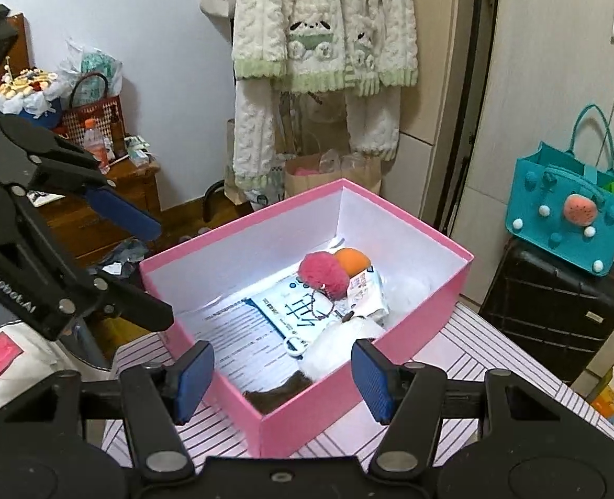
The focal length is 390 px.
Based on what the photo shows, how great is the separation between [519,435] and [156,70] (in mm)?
1477

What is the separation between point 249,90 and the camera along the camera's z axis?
917 millimetres

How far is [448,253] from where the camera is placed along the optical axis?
0.40 metres

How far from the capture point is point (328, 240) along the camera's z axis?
0.54 m

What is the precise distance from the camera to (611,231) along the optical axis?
64.3 cm

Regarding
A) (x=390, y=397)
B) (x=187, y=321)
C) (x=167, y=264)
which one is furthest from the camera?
(x=187, y=321)

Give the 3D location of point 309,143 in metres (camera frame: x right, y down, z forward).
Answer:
(0.011, -0.408, 1.473)

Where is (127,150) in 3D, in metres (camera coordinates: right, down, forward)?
(-0.557, -0.317, 1.106)

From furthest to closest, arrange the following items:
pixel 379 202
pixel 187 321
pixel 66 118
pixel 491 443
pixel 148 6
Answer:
1. pixel 148 6
2. pixel 66 118
3. pixel 379 202
4. pixel 187 321
5. pixel 491 443

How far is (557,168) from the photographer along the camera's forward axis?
0.70 metres

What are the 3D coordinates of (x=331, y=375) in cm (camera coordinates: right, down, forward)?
(1.8, 8.9, 26.6)

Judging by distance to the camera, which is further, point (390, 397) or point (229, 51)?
point (229, 51)

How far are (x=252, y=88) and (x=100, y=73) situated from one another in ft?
1.77

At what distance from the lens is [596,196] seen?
2.092 feet

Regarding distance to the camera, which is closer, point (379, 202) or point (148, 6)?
point (379, 202)

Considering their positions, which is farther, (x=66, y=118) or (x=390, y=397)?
(x=66, y=118)

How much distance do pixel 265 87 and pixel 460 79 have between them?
0.62 metres

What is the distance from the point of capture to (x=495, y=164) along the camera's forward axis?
0.96 meters

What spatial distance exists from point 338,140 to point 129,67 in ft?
2.62

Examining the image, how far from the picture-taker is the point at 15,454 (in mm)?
48

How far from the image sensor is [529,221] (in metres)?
0.79

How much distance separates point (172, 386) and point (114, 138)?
1.15 m

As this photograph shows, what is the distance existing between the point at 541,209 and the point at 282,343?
2.200 ft
